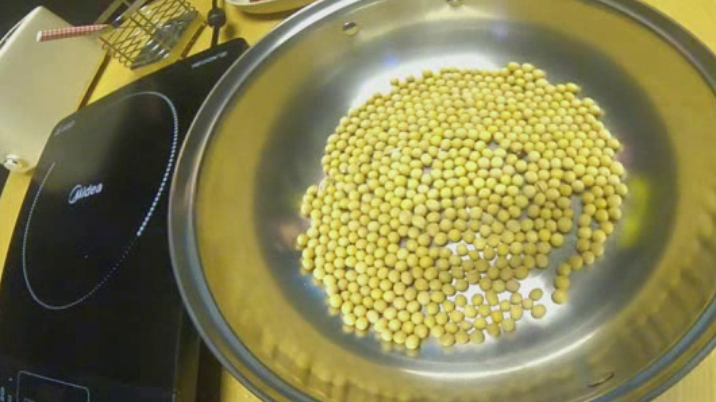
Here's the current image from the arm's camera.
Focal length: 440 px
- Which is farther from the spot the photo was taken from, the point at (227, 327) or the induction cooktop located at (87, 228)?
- the induction cooktop located at (87, 228)
